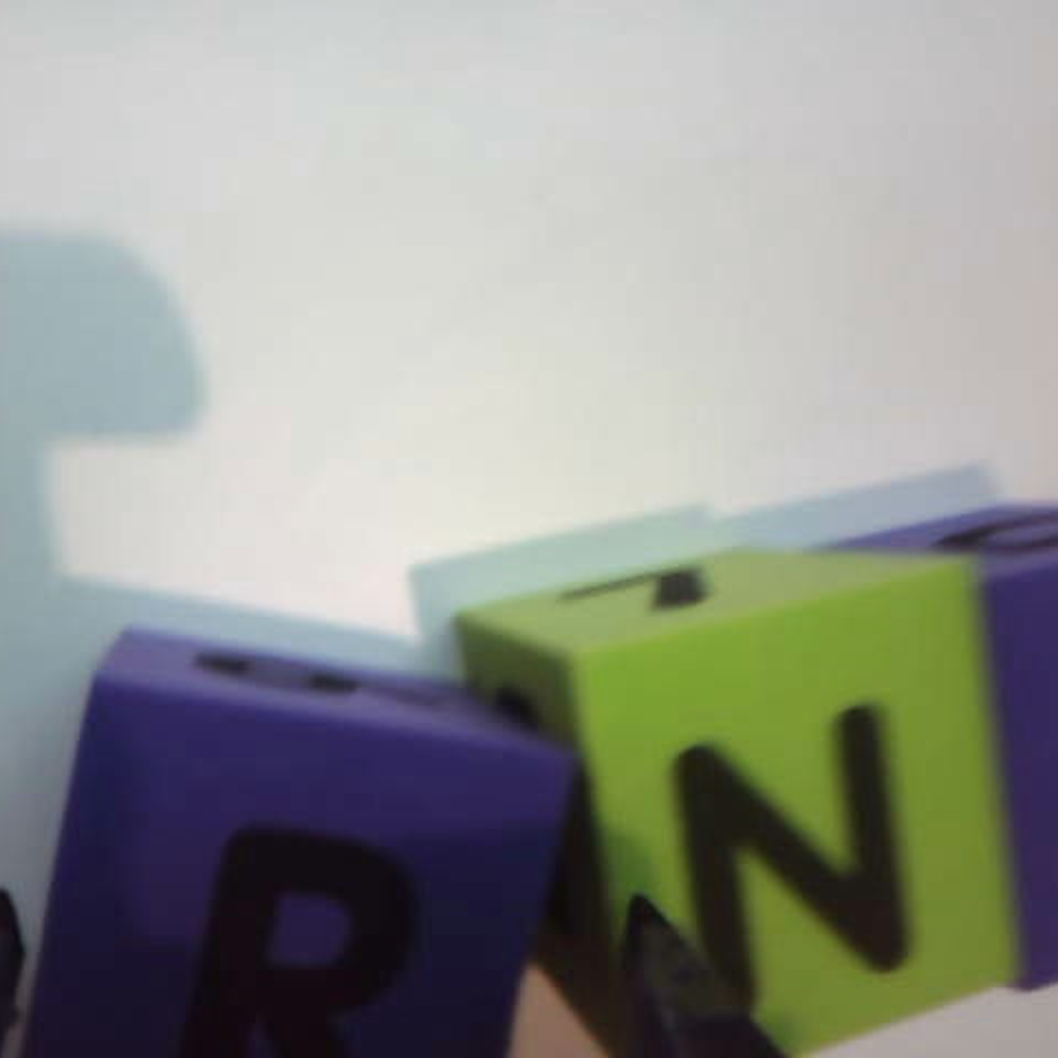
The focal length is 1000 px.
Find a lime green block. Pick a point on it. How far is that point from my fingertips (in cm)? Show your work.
Where the fingertips would meet: pixel (317, 932), depth: about 9.5 cm
Lime green block: pixel (772, 671), depth: about 10.8 cm
Ahead = object depth - fingertip depth = 10.8 - 9.5 = 1.3 cm
Right of the fingertips: about 4.8 cm
Down from the fingertips: about -2.3 cm
Straight-line distance = sqrt(ahead^2 + right^2 + down^2) = sqrt(1.3^2 + 4.8^2 + (-2.3)^2) = 5.5 cm
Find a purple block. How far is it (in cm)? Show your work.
Pixel: (305, 860)
Opposite edges: (59, 840), (537, 921)
Apparent span = sqrt((537 - 59)^2 + (921 - 840)^2) = 485 px
True span: about 4.8 cm
Distance from the camera = focal length * true span / apparent span = 1000 * 4.8 / 485 = 9.9 cm
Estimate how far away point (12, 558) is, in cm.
13.8
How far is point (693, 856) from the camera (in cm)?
10.7
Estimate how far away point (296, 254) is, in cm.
14.4
